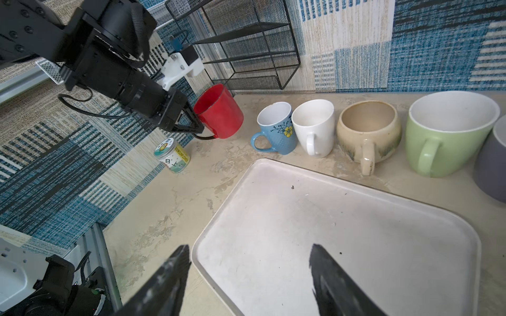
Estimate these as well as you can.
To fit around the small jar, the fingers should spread 0.07 meters.
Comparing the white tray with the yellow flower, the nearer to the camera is the white tray.
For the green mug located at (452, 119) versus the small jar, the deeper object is the small jar.
